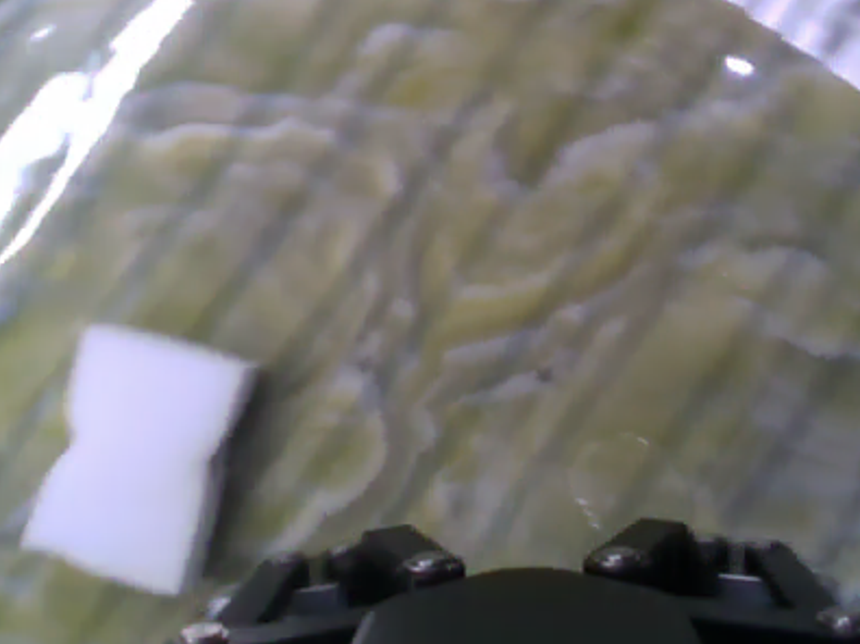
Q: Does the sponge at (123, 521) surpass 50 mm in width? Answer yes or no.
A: Yes
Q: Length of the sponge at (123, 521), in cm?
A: 10.3 cm
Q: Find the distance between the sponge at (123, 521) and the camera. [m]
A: 0.414 m
